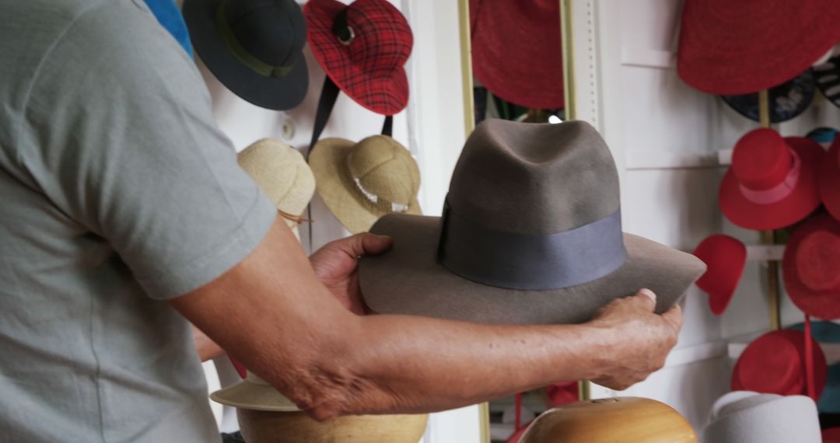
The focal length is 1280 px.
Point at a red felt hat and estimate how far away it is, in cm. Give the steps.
Pixel: (771, 180)
Edge pixels: (731, 220), (811, 140)
Apparent size = √((811 - 731)² + (220 - 140)²) = 113 px
Physical size ≈ 29.0 cm
Depth = focal length · physical size / apparent size = 1280 · 29.0 / 113 = 328.5 cm
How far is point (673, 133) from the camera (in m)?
3.559
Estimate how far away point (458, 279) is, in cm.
198.4
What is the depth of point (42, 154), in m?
1.569
